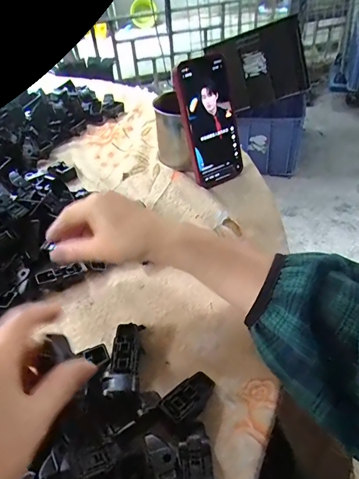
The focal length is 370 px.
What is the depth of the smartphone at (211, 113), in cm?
48.7
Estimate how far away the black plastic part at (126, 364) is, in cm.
31.1
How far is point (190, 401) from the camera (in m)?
0.272
